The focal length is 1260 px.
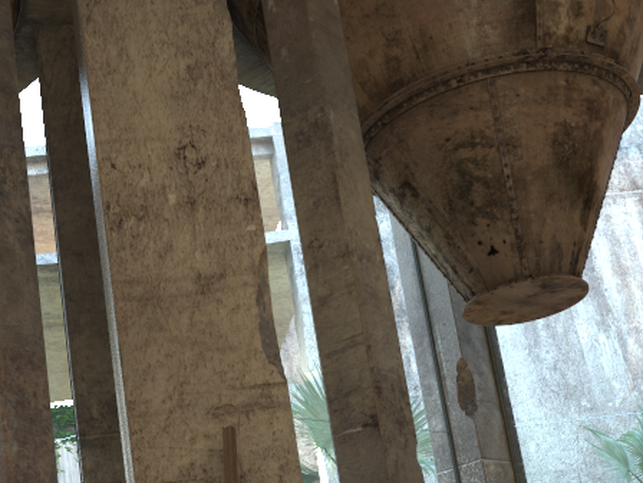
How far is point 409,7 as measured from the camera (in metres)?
8.17

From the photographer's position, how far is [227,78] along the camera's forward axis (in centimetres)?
532

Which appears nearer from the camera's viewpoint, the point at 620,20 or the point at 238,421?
the point at 238,421

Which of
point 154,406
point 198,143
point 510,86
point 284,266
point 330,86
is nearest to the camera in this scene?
point 154,406

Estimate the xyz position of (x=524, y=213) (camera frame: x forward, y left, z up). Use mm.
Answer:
(8151, -1264, 159)

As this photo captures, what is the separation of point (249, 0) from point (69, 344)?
269 centimetres

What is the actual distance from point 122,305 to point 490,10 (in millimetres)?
4044

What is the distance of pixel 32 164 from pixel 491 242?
39.7 metres

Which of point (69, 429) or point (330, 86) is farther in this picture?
point (69, 429)

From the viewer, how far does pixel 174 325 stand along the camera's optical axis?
4.83 meters

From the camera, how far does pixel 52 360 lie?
47722mm

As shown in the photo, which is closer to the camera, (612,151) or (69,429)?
(612,151)

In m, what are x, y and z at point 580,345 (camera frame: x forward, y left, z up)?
(52.28, -10.50, -4.30)

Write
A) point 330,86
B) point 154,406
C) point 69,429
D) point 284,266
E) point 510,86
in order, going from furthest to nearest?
point 284,266 → point 69,429 → point 510,86 → point 330,86 → point 154,406

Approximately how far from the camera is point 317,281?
6.73 m

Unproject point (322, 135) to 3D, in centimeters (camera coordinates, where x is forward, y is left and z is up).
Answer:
(695, 0, 55)

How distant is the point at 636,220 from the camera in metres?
54.5

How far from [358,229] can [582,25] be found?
238cm

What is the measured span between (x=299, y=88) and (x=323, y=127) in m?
0.31

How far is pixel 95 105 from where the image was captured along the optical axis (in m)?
5.18

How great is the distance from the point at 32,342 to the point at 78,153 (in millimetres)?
2904

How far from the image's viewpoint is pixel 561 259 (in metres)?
8.24

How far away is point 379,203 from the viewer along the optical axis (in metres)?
51.1
